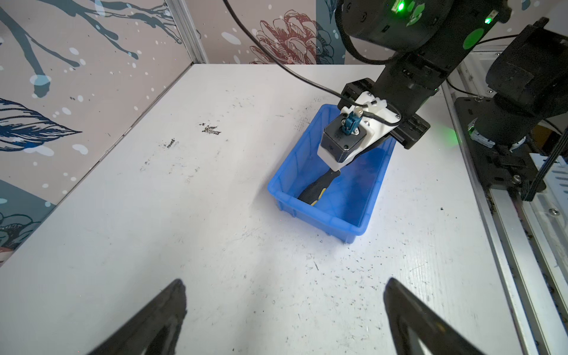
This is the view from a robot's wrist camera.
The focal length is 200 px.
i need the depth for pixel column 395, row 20 The camera is 14.9cm from pixel column 395, row 20.
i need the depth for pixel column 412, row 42 The camera is 16.9cm from pixel column 412, row 42.
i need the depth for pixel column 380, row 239 The camera is 27.1cm from pixel column 380, row 239.
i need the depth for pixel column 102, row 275 The camera is 29.5cm from pixel column 102, row 275.
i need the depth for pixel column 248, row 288 The camera is 25.8cm from pixel column 248, row 288.
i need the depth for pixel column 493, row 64 The camera is 27.0cm from pixel column 493, row 64.
